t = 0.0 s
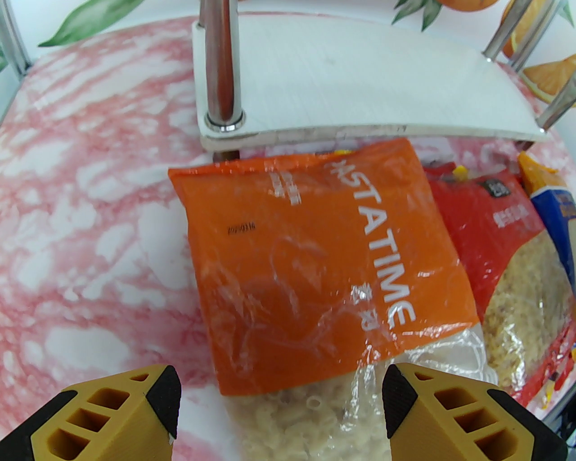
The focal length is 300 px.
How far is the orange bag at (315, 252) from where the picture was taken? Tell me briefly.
It's 16.0 cm away.
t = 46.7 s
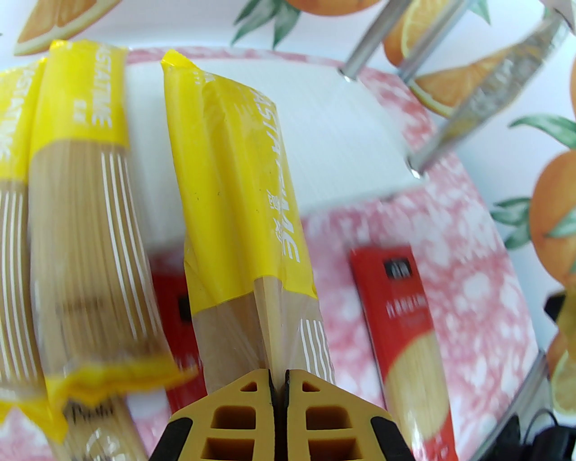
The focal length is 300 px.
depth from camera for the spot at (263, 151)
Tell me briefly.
Close to 12.3 cm.
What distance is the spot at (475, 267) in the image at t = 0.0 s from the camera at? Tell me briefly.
The depth is 18.6 cm.
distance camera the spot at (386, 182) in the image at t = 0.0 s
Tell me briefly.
It's about 17.7 cm away.
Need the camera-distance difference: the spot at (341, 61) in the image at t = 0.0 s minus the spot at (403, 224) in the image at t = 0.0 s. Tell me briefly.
Roughly 9.7 cm farther from the camera.
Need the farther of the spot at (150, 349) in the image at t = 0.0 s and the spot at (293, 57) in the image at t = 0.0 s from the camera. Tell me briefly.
The farther one is the spot at (293, 57) in the image at t = 0.0 s.
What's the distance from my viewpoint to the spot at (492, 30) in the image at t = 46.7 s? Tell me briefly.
The camera is 38.9 cm from the spot at (492, 30) in the image at t = 46.7 s.
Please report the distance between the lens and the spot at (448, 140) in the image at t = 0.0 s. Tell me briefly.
Maybe 33.0 cm.
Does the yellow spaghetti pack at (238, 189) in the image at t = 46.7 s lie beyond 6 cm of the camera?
yes
